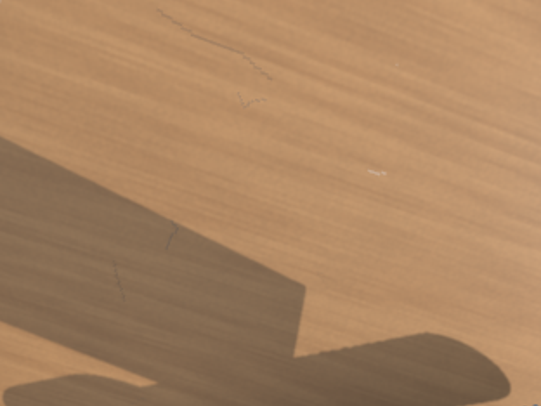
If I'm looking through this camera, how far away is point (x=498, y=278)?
~0.124 m
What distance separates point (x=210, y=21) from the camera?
~0.103 m
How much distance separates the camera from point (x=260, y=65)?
~0.106 m
